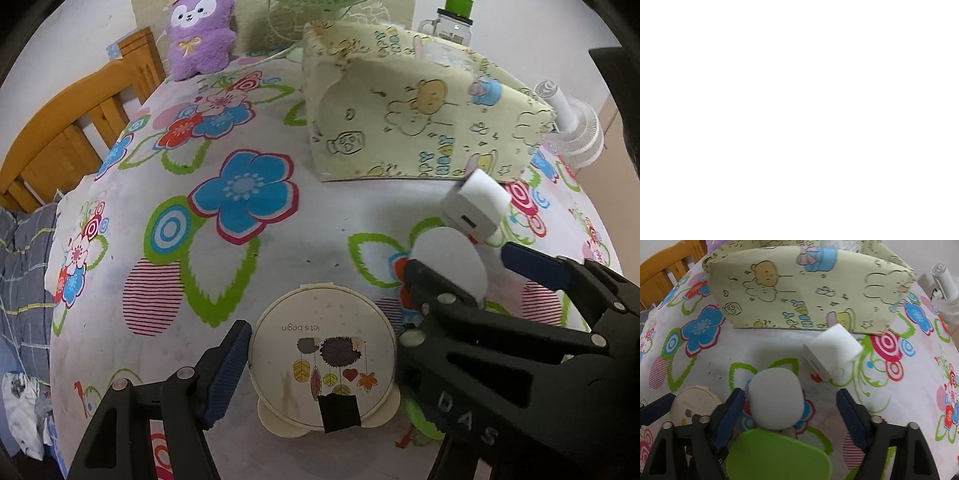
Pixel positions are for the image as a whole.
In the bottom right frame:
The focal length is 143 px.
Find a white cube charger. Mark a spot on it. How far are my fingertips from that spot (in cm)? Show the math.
Where the fingertips would meet: at (791, 391), depth ~ 12.9 cm
White cube charger: at (829, 355), depth ~ 12.3 cm
Forward = object depth - fingertip depth = 12.3 - 12.9 = -0.6 cm
Right of the fingertips ~ 3.4 cm
Down from the fingertips ~ -3.3 cm
Total distance = sqrt(forward**2 + right**2 + down**2) = sqrt((-0.6)**2 + 3.4**2 + (-3.3)**2) = 4.8 cm
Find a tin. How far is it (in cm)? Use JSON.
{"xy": [695, 403], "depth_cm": 11.1}
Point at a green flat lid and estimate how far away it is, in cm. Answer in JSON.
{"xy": [778, 460], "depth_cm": 9.5}
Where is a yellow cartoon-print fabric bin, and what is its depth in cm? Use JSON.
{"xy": [803, 295], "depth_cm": 11.6}
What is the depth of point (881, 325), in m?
0.136
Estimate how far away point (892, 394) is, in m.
0.123
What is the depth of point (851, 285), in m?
0.099
